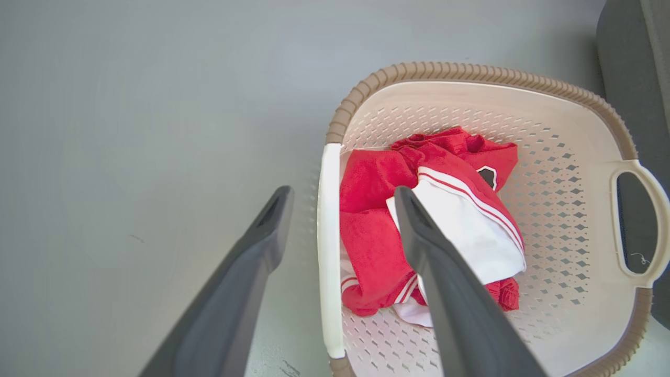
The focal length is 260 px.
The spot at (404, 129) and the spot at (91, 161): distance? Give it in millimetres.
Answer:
They're about 297 mm apart.
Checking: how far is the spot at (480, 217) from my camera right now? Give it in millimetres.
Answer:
237 mm.
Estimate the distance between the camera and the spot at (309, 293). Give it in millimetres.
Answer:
267 mm from the camera.
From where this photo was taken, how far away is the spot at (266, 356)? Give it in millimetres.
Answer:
I'd say 249 mm.
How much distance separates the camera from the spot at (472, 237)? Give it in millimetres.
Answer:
Its depth is about 235 mm.
